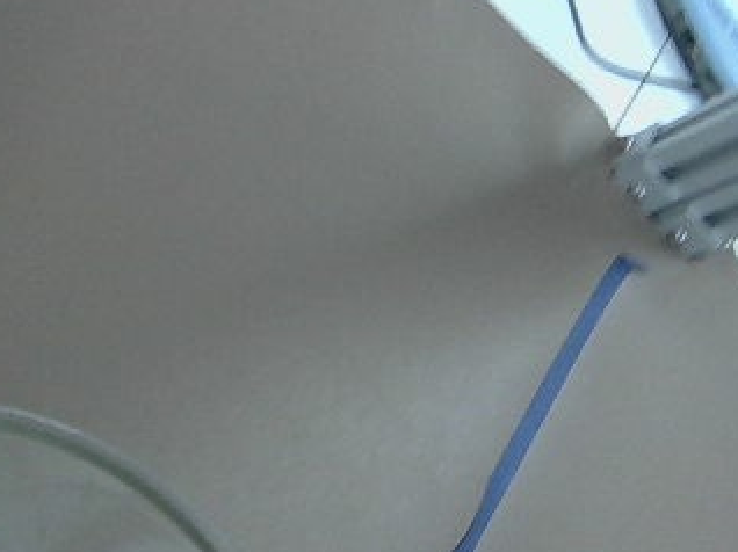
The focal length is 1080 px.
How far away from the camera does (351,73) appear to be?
516mm

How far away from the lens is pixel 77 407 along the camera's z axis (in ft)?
1.214

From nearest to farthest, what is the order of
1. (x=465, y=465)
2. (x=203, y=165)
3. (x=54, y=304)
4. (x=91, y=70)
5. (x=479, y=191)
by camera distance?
(x=54, y=304) → (x=91, y=70) → (x=203, y=165) → (x=465, y=465) → (x=479, y=191)

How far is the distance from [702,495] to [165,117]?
358mm

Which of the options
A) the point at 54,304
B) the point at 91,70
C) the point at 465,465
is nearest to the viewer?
the point at 54,304

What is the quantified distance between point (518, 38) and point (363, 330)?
0.769 feet

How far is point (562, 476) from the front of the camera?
54.1cm

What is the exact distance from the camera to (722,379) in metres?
0.645

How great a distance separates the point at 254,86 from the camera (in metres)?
0.469

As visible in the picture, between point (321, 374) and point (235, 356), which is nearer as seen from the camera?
point (235, 356)

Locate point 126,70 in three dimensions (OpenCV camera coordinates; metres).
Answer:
(-0.097, -0.082, 0.421)

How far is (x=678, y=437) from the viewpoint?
1.986ft

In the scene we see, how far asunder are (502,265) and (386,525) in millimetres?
155

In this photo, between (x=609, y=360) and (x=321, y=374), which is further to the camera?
(x=609, y=360)

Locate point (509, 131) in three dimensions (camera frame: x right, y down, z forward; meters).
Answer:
(0.074, -0.078, 0.587)

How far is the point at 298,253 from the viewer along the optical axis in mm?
463

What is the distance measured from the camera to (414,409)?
48.7 cm

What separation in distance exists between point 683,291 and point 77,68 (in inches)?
15.38

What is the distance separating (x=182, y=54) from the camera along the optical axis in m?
0.445

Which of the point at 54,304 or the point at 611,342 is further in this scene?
the point at 611,342

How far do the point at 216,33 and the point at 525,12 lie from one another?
0.274m

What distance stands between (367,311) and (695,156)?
20.1cm

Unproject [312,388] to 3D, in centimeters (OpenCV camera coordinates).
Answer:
(-2.4, 4.6, 45.0)
